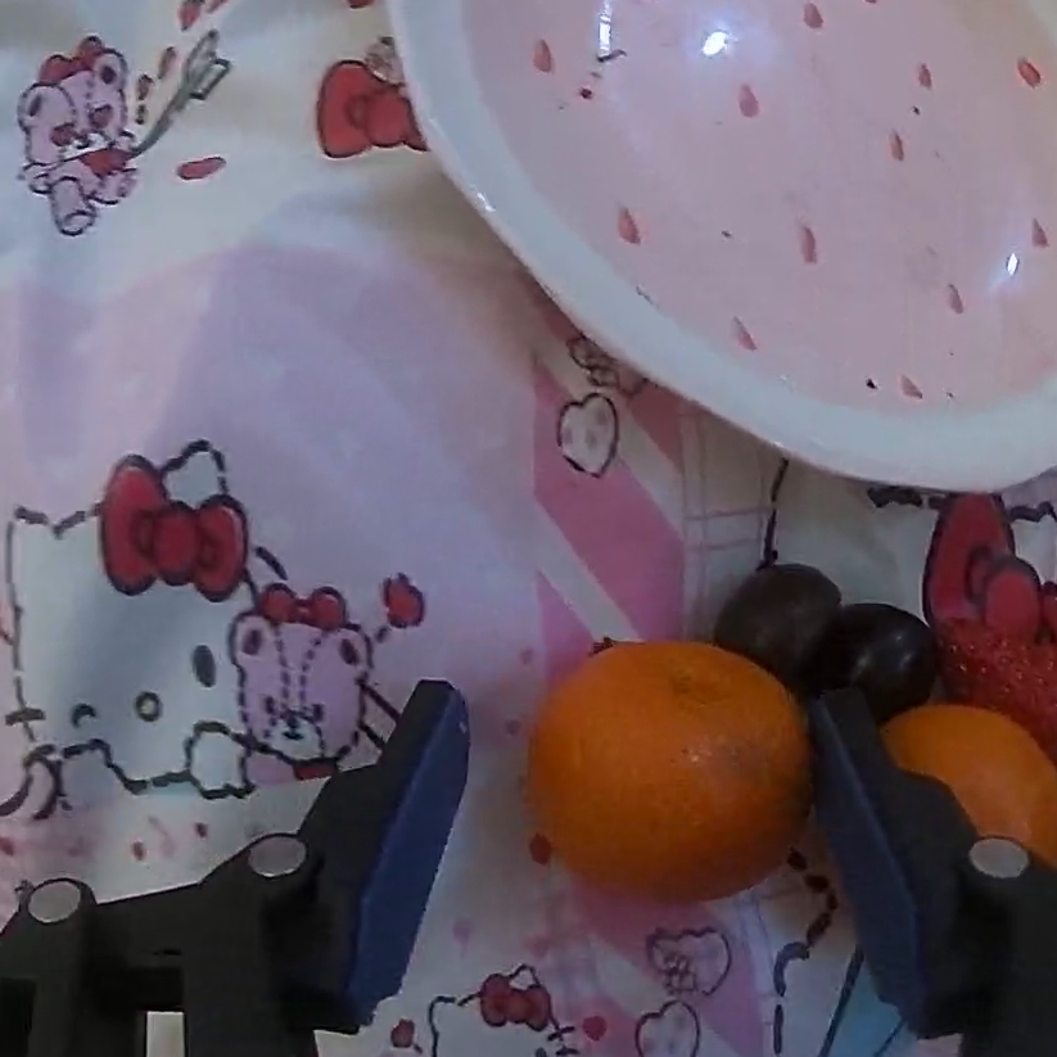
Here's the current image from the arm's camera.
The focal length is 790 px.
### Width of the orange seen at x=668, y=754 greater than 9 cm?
No.

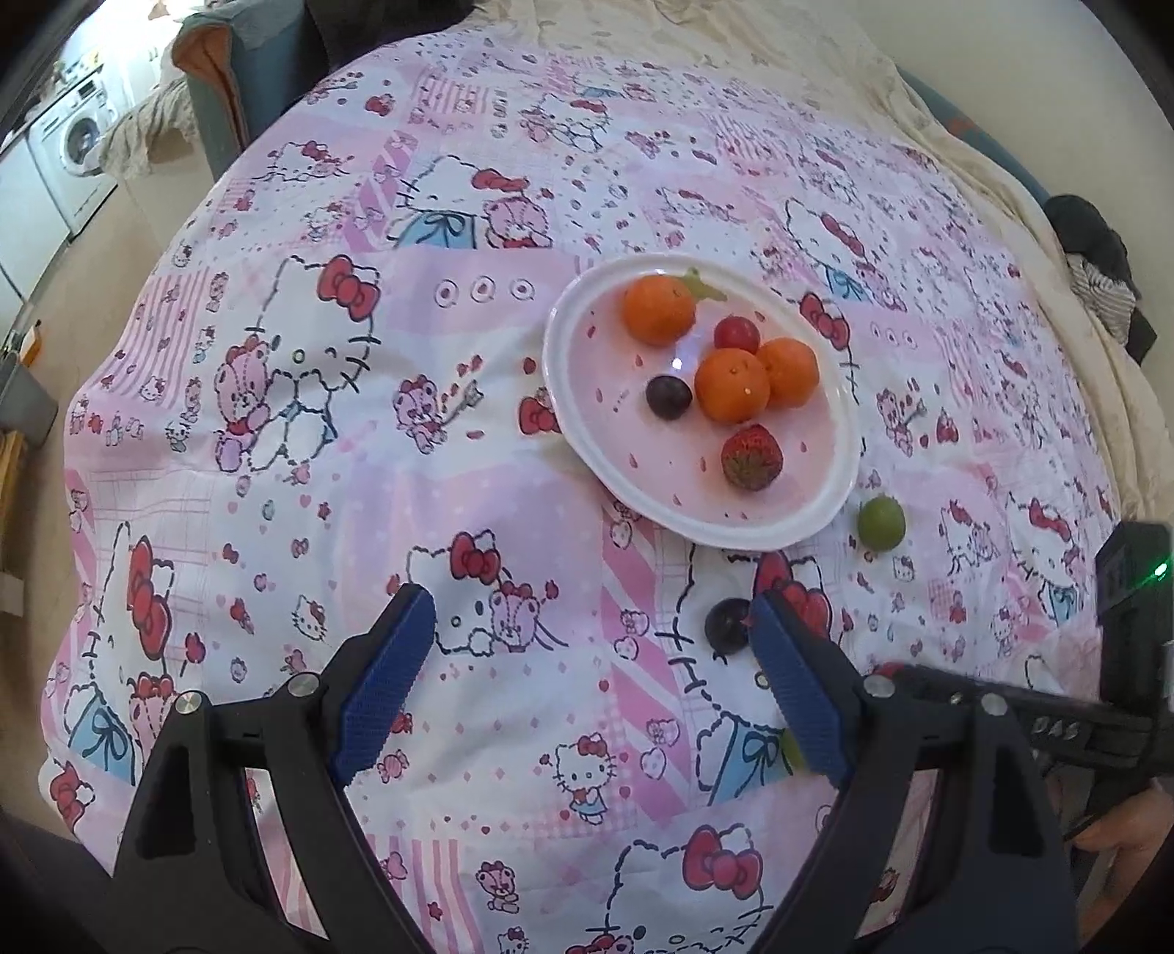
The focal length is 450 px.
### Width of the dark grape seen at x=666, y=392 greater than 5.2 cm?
No.

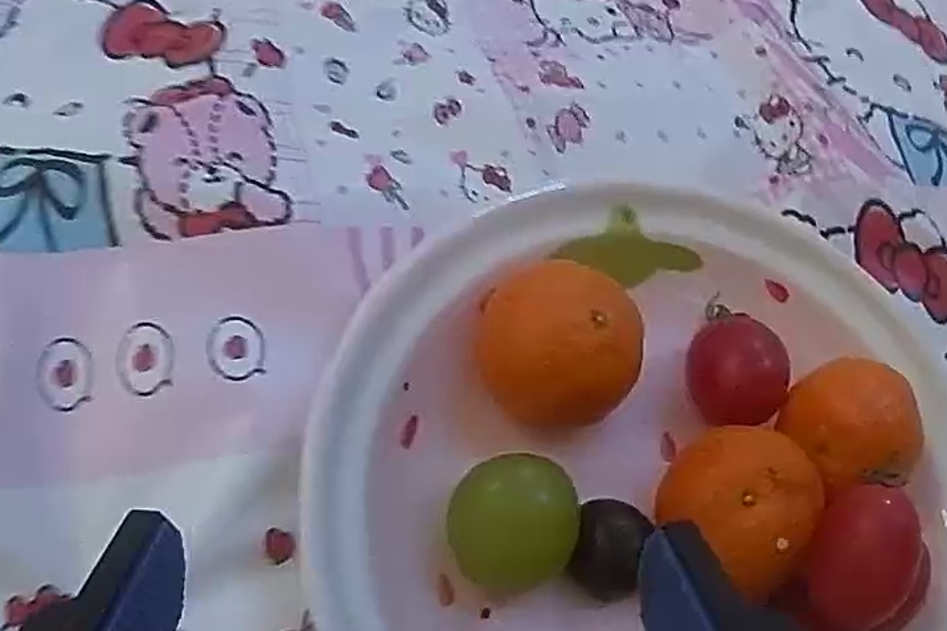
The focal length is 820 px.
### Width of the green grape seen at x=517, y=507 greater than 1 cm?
Yes.

